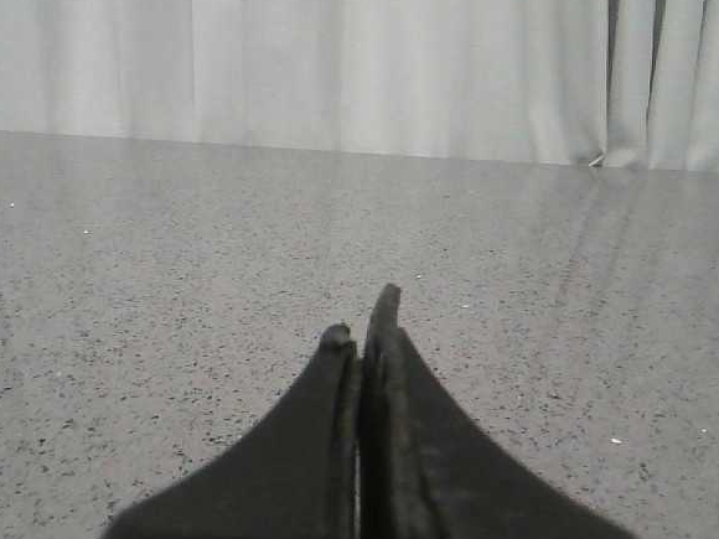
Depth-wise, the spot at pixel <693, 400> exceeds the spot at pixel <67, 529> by 8 cm.
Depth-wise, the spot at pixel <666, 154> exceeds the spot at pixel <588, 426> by 50 cm.
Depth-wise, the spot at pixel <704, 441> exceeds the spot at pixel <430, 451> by 19 cm.
